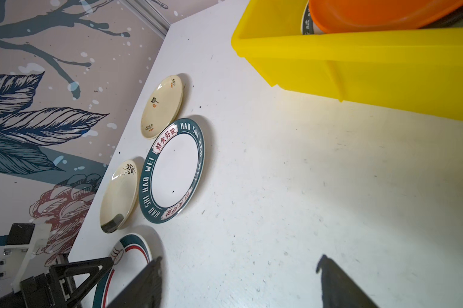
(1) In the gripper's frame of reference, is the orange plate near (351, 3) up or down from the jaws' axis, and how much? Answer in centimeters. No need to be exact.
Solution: up by 12 cm
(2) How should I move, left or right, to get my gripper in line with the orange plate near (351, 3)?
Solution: right
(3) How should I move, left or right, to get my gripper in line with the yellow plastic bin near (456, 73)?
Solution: right
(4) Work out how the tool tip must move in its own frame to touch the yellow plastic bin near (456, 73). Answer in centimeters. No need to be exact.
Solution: right by 13 cm, up by 7 cm, forward by 7 cm
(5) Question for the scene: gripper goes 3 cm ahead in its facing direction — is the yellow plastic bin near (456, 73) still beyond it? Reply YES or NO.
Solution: YES
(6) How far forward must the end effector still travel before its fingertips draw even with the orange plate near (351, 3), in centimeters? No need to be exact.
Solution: 18 cm
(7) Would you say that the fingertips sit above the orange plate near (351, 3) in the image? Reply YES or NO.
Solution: NO
